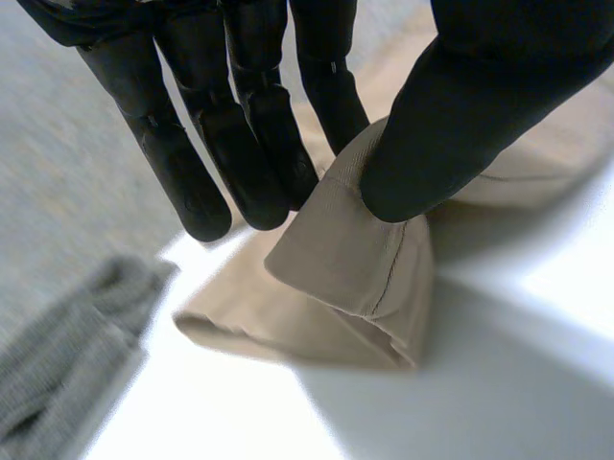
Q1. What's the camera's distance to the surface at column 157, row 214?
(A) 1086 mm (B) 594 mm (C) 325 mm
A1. B

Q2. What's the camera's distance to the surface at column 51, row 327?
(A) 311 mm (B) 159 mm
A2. A

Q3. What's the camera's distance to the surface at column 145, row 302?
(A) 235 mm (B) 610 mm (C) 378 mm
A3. C

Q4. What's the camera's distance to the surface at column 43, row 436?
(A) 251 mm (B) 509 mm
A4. A

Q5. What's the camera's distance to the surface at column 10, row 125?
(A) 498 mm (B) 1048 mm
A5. A

